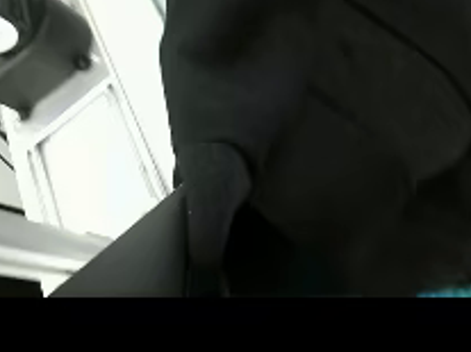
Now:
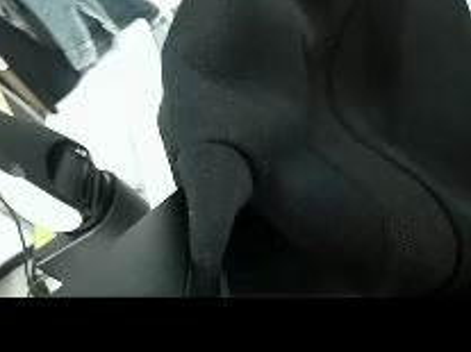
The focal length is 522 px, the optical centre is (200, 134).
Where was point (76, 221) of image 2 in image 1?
[13, 38]
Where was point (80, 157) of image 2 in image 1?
out of view
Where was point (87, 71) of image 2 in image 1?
out of view
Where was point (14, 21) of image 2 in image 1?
out of view
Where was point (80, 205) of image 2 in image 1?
[13, 23]
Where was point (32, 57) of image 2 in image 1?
out of view
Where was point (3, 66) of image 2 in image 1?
out of view
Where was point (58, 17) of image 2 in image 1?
out of view
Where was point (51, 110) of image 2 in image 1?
out of view
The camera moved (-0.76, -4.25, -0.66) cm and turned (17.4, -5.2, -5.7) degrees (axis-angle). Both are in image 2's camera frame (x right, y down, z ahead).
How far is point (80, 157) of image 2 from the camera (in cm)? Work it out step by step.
Same point in image 1: out of view, so can't triangulate
Depth ≈ 64.3 cm
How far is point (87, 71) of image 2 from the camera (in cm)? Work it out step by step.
Same point in image 1: out of view, so can't triangulate
Depth ≈ 113.4 cm
